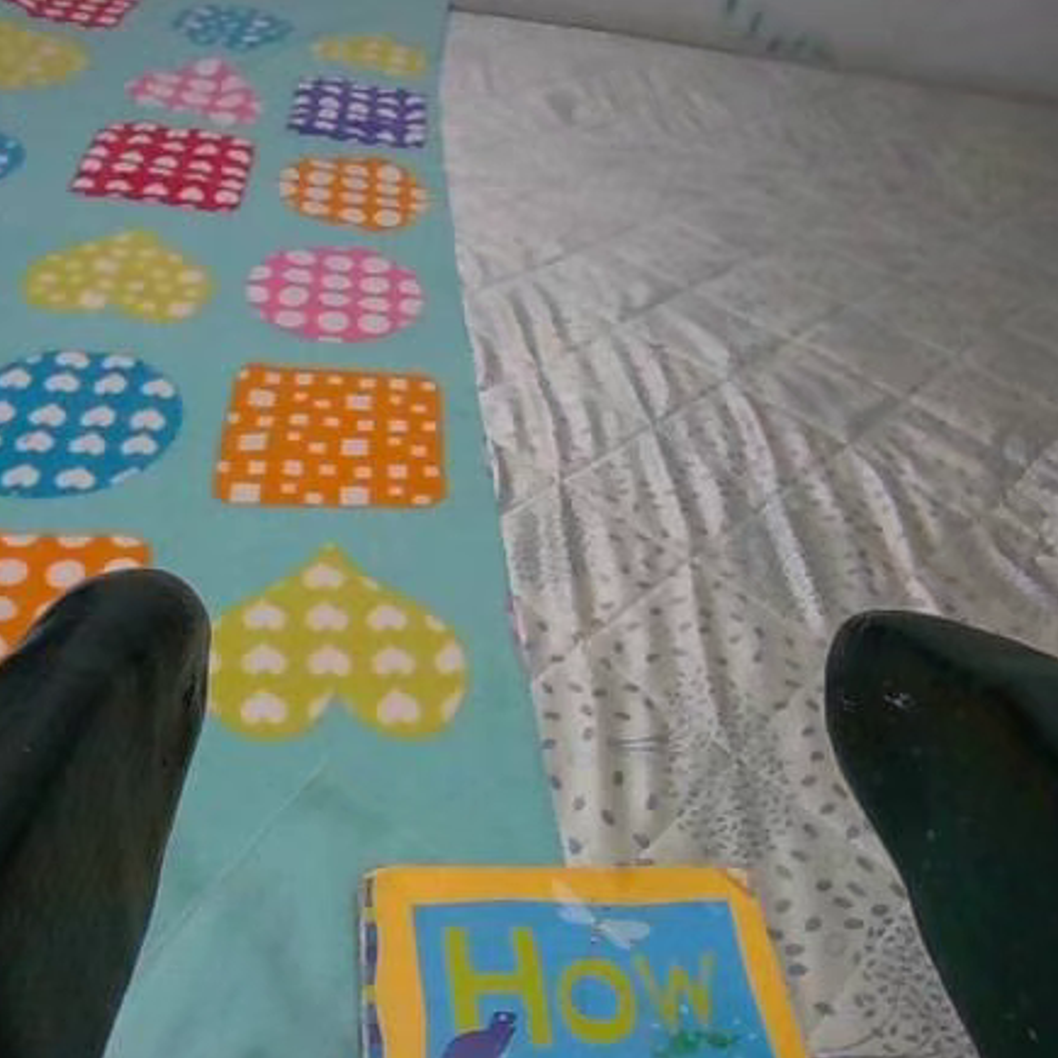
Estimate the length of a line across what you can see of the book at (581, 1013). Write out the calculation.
Physical span ≈ 15.9 cm
Endpoints: (363, 1013), (791, 1013)
Apparent span = 791 − 363 = 428 px
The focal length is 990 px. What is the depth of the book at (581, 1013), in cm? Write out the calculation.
Depth = focal length × physical span / apparent span = 990 × 15.9 / 428 = 36.8 cm
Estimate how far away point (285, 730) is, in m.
0.430
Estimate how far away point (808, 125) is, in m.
1.098
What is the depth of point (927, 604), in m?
0.553
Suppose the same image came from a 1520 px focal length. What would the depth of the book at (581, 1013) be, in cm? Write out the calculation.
Depth = focal length × physical span / apparent span = 1520 × 15.9 / 428 = 56.5 cm
